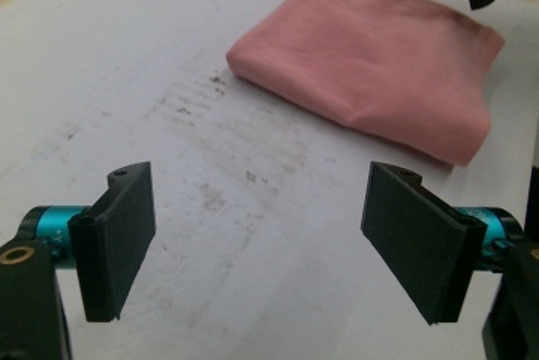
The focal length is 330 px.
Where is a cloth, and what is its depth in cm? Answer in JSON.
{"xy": [370, 71], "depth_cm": 24.4}
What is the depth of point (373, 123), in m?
0.230
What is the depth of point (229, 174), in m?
0.224
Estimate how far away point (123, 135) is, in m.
0.243
